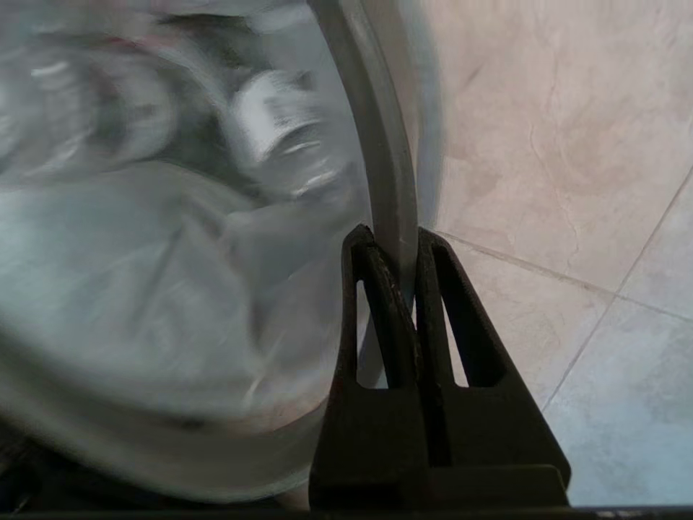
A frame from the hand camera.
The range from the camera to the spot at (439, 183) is 18in.
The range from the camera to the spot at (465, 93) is 16in.
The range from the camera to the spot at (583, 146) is 17in.
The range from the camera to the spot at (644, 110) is 16in.
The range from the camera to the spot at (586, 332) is 20in.
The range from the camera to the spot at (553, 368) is 20in.
